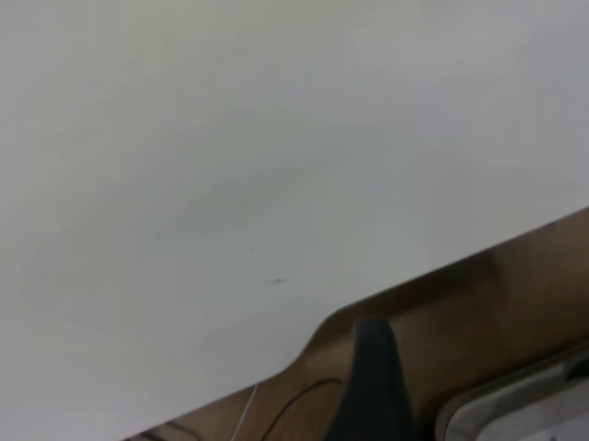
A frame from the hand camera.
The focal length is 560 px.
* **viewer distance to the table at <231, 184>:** 41.0 centimeters
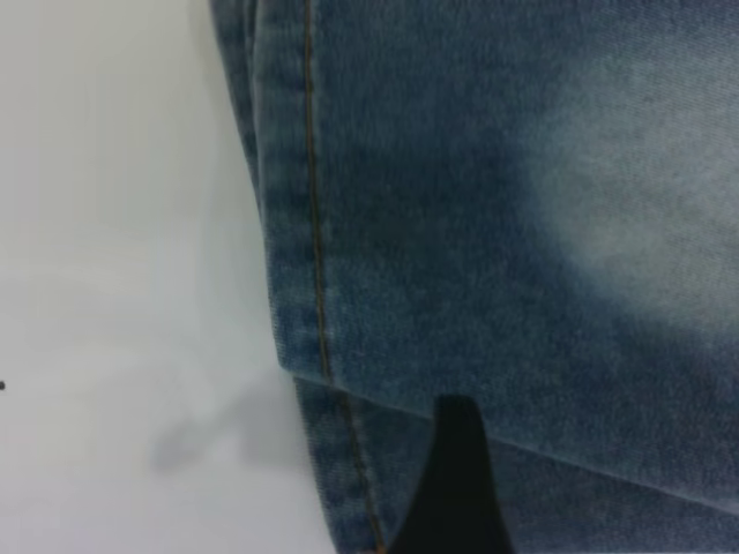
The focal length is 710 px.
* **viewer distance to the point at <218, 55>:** 21.2 centimeters
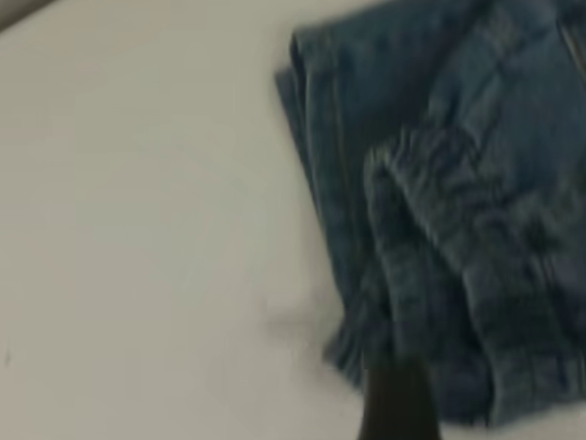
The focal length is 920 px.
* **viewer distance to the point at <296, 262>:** 45.3 centimeters
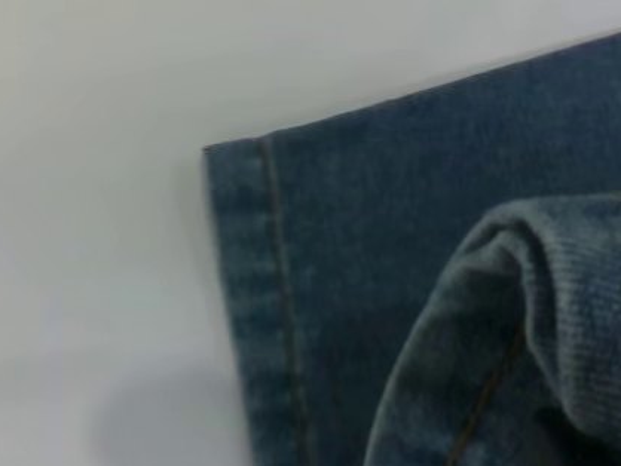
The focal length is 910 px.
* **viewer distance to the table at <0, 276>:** 22.3 centimeters
